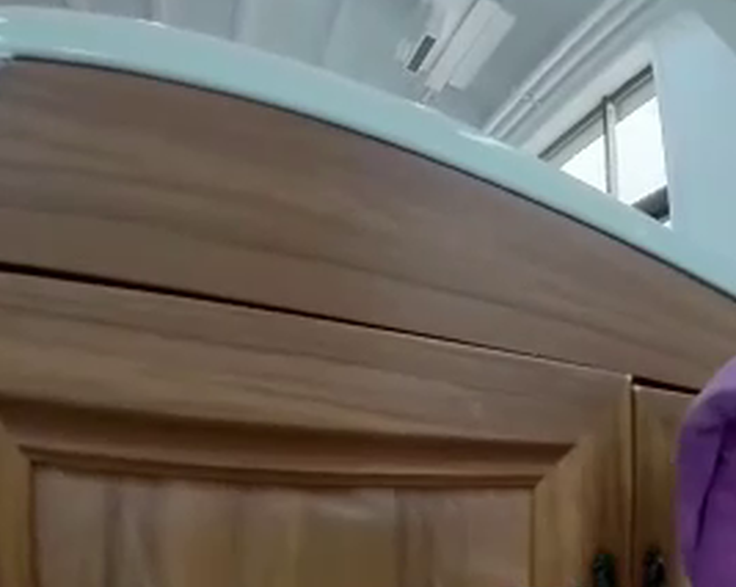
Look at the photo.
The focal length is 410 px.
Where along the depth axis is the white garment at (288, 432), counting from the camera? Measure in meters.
not visible
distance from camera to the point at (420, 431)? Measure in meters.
0.135
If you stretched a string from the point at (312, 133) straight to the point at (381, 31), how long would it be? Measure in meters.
5.701
